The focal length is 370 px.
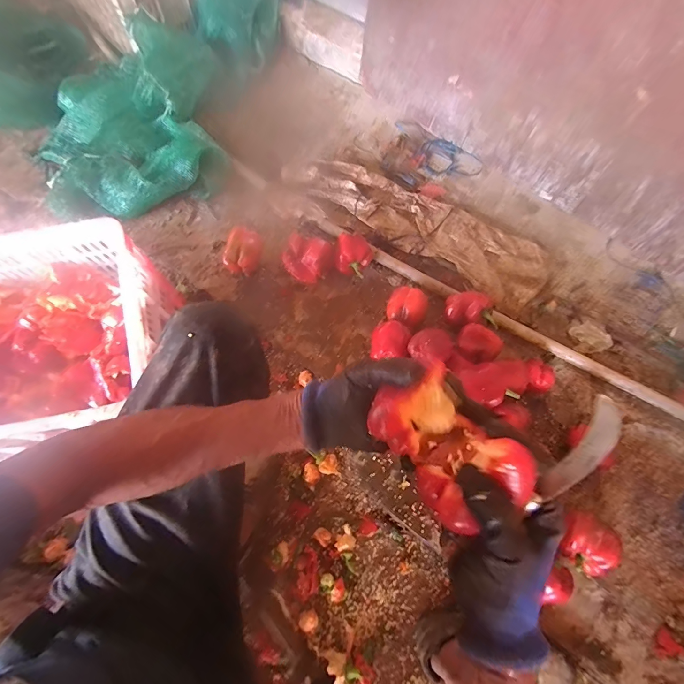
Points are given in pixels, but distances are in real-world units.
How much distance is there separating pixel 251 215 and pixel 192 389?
0.796m

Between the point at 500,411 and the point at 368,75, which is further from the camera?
the point at 368,75

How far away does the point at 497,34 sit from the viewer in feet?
2.924

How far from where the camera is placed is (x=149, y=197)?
100.5cm

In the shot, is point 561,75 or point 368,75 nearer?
point 561,75

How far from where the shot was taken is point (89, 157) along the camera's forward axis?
1.018m

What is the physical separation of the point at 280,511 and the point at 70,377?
1.532ft

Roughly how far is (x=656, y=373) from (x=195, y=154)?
134.3 cm

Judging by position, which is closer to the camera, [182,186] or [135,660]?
[135,660]

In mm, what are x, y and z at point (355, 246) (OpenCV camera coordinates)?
(35, -239, 915)

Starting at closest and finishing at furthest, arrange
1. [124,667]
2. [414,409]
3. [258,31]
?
[414,409]
[124,667]
[258,31]

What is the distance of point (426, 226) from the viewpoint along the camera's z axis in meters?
1.018

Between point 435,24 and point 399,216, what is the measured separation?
0.531 m

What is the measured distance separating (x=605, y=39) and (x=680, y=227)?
0.481 meters

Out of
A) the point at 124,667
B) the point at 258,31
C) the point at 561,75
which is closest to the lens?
the point at 124,667

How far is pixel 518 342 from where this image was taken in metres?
0.886

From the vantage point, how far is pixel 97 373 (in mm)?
646

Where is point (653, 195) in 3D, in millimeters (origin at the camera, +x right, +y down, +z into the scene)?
(782, -368, 920)

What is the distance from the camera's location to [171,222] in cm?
104.0

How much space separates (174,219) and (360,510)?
91.5 centimetres

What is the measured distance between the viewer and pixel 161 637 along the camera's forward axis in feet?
1.209

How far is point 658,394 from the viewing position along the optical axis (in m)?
0.876

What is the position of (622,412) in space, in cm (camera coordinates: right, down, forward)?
(67.2, 16.8, 87.7)
